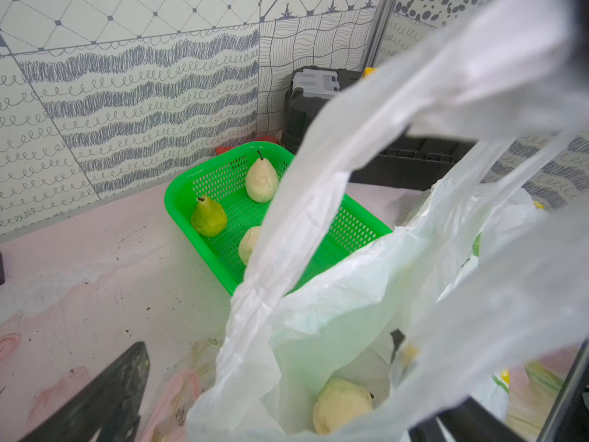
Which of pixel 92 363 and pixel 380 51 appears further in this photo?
pixel 380 51

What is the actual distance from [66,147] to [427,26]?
842 millimetres

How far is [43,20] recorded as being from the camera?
0.30 m

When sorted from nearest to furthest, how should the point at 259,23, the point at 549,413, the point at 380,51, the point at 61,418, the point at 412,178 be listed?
1. the point at 61,418
2. the point at 549,413
3. the point at 259,23
4. the point at 412,178
5. the point at 380,51

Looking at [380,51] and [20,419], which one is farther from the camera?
[380,51]

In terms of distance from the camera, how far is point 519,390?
1.348ft

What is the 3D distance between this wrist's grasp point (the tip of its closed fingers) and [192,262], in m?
0.39

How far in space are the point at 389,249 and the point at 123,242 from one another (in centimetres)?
46.3

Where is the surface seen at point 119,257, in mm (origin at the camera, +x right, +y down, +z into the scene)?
(-321, 62, 424)

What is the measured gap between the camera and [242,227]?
50.0cm

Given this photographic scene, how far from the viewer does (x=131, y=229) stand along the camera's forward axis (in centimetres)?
46.1

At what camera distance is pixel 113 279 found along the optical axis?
0.40 meters

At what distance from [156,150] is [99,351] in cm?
37.4

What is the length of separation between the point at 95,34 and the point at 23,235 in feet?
1.19

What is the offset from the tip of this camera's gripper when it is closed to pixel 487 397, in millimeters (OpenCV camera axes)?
(261, 169, 263)

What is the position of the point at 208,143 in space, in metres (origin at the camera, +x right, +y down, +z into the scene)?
(-0.217, -0.183, 0.598)

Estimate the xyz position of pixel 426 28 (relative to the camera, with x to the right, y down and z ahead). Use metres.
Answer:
(0.325, -0.450, 0.644)

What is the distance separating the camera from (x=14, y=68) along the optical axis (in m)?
0.31

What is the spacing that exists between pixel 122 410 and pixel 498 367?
11.4cm

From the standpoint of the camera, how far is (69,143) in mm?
405

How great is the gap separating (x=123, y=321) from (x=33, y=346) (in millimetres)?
119

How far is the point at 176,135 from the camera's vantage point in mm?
530

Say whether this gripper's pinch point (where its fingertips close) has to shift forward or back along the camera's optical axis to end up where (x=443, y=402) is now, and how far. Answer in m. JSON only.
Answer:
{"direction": "back", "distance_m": 0.022}

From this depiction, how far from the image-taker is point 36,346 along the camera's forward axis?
326mm

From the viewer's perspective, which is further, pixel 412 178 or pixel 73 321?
pixel 412 178

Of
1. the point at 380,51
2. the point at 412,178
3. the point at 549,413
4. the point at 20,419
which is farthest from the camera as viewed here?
the point at 380,51

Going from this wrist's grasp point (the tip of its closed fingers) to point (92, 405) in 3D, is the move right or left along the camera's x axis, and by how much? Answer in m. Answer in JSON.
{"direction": "left", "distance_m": 0.046}
